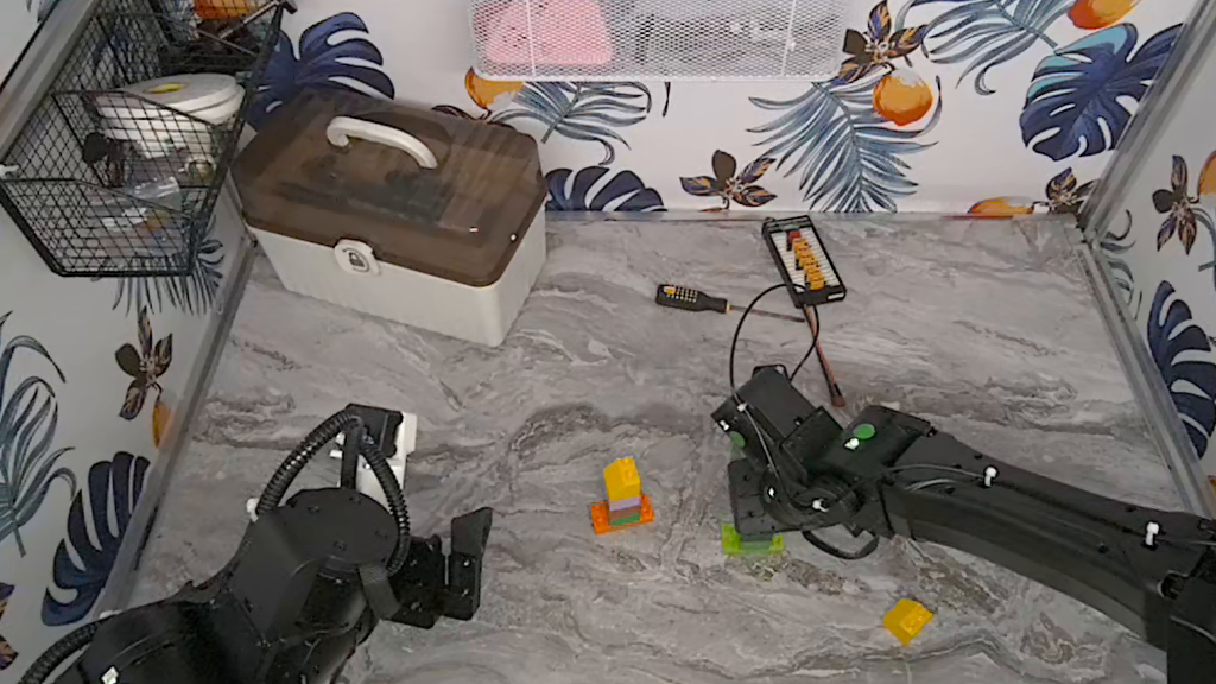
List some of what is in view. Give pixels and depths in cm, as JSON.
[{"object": "orange flat lego plate", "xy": [637, 512], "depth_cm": 94.0}, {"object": "black wire basket", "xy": [113, 126], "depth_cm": 81.5}, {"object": "white object in basket", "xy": [177, 112], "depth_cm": 81.1}, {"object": "black board yellow connectors", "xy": [803, 255], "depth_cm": 116.7}, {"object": "pink triangle card", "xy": [553, 24], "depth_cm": 88.6}, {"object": "white box brown lid", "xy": [415, 209], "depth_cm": 100.7}]
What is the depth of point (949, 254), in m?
1.201
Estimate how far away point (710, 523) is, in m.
0.948
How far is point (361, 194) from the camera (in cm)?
100.4
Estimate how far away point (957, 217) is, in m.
1.259
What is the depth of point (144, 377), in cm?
102.5
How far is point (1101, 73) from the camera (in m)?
1.086
